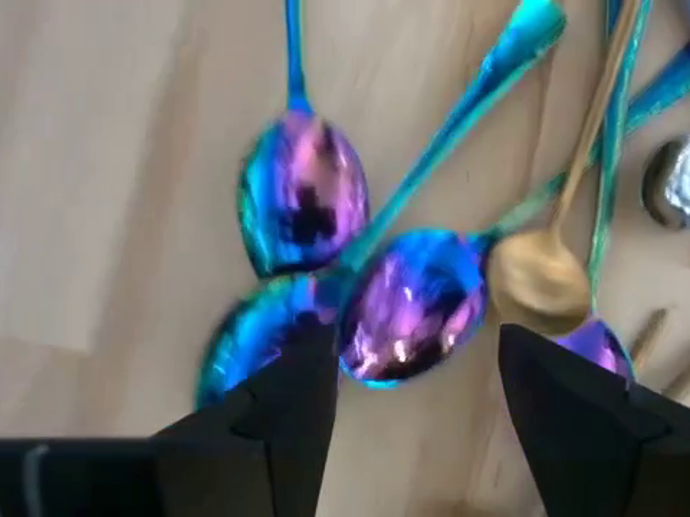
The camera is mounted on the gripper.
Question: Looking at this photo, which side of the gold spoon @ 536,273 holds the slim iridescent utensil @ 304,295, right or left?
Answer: left

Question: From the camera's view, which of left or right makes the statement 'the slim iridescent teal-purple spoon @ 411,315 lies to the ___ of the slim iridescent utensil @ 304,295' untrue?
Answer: left

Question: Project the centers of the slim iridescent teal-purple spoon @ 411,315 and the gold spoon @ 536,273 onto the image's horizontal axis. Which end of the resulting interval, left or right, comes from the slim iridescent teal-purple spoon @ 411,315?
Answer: left

